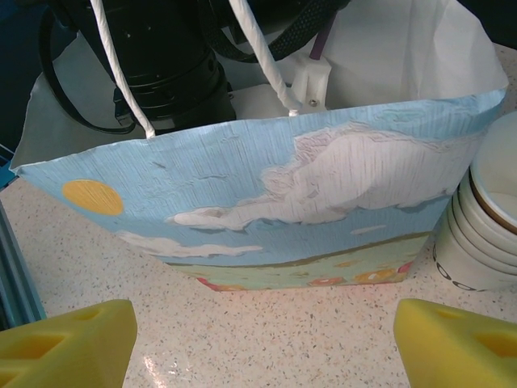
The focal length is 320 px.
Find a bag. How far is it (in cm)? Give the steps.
Pixel: (324, 197)
Endpoints: (14, 158), (482, 136)
Span in pixels = √((482 - 14)² + (158 - 136)²) = 469 px
Actual span ≈ 21.8 cm
Depth = focal length · actual span / span in pixels = 320 · 21.8 / 469 = 14.9 cm
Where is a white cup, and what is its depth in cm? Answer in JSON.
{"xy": [456, 266], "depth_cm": 25.6}
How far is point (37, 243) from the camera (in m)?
0.478
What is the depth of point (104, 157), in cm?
14.5
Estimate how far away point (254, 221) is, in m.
0.177
